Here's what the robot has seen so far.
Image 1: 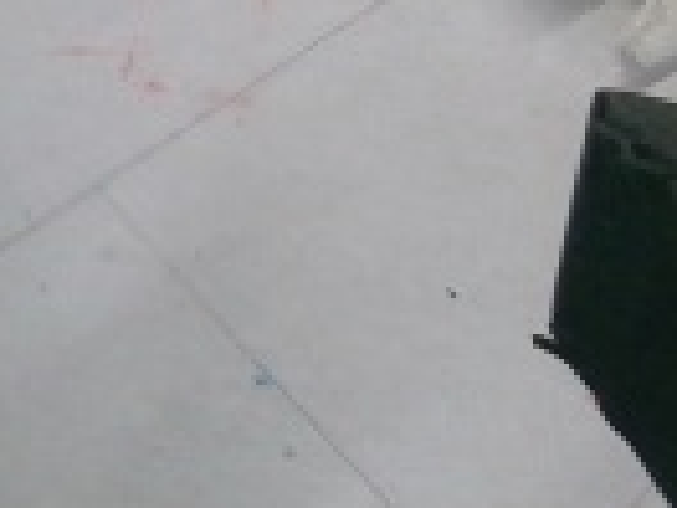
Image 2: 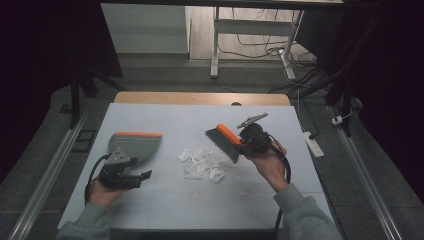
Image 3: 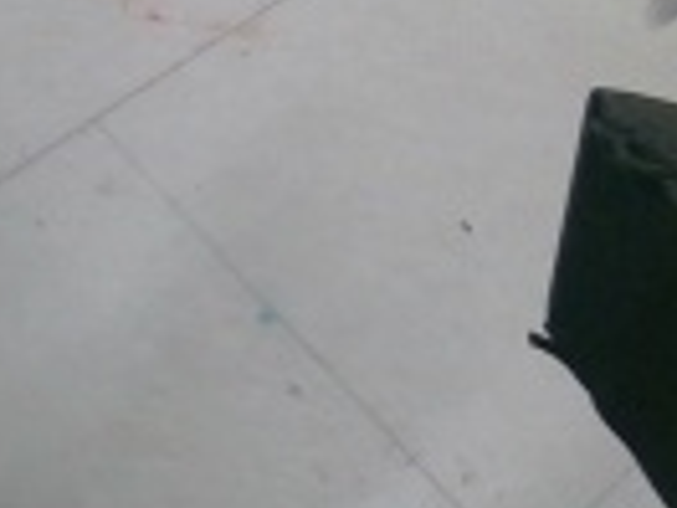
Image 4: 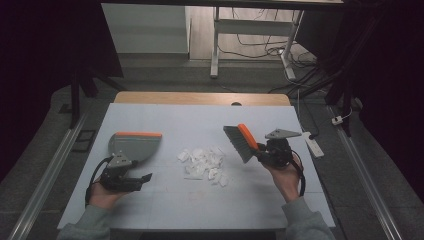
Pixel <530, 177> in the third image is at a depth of 19 cm.
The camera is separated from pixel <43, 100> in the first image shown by 19 cm.
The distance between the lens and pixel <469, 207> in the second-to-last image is 18 cm.
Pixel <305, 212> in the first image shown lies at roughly 19 cm from the camera.
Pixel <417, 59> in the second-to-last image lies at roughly 19 cm from the camera.
